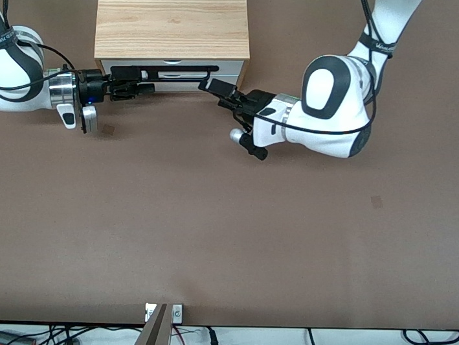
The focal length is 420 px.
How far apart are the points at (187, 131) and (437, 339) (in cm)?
74.4
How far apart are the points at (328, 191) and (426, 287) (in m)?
0.301
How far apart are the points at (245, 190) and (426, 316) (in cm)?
49.2
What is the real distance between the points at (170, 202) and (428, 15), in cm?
91.5
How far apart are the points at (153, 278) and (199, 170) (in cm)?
28.1
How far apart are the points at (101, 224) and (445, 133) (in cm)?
91.7
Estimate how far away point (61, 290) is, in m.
0.983
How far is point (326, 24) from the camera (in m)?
1.208
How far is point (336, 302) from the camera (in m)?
0.971
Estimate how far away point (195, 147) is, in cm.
109.6
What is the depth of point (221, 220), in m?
1.034
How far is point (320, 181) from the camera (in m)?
1.064
